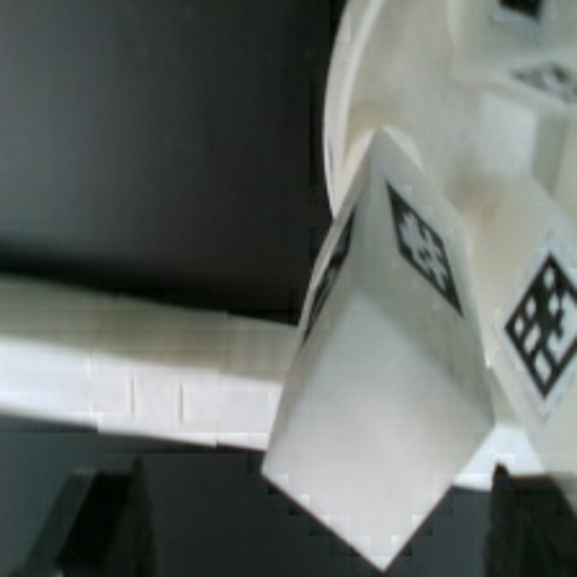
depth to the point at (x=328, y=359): 8.1 cm
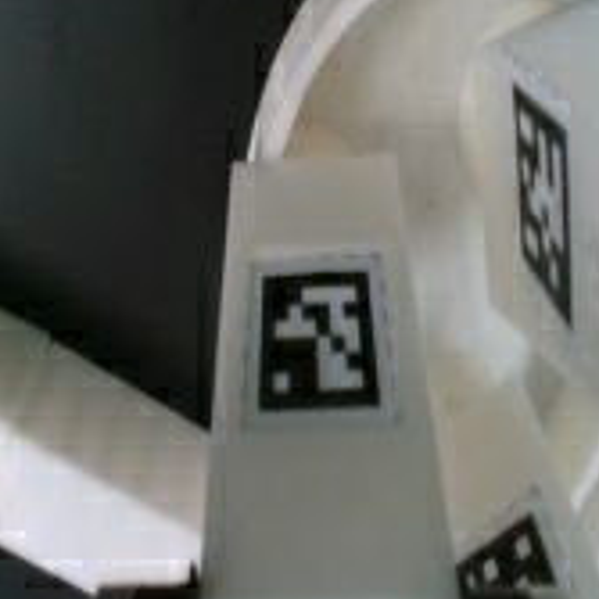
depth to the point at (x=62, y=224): 16.1 cm
